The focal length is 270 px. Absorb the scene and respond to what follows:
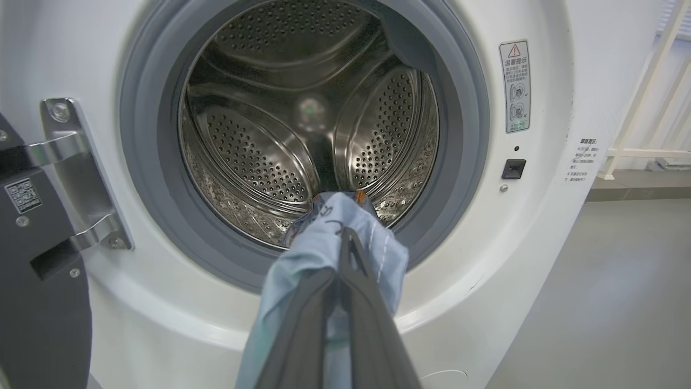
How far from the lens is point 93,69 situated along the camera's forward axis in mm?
186

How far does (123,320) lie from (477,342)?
1.468ft

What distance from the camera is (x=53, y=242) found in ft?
0.614

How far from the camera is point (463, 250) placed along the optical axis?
0.320 m

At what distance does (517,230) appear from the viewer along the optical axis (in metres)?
0.304

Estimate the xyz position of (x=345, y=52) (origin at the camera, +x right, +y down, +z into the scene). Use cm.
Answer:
(0.4, -25.8, 51.0)

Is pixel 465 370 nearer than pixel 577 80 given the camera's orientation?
No

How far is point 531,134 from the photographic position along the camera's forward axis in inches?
10.41

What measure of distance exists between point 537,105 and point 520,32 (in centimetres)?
7.2

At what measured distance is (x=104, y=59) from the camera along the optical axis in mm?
185

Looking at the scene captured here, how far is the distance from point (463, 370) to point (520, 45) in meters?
0.453

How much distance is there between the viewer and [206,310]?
0.995 ft

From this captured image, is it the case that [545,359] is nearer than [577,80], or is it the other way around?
[577,80]

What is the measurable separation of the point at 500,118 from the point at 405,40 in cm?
11.7

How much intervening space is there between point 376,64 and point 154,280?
503 millimetres

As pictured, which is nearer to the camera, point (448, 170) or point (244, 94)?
point (448, 170)

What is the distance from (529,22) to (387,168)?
18.28 inches

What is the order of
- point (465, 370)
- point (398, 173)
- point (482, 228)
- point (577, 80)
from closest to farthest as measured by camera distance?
point (577, 80)
point (482, 228)
point (465, 370)
point (398, 173)

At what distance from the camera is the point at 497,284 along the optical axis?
0.330 m

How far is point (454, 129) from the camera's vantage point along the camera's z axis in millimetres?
267

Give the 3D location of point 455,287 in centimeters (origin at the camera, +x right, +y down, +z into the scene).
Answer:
(14.1, 12.7, 33.4)

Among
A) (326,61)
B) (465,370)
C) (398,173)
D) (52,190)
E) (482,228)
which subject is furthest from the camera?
(398,173)

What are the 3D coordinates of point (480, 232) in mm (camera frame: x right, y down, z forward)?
(161, 54, 312)
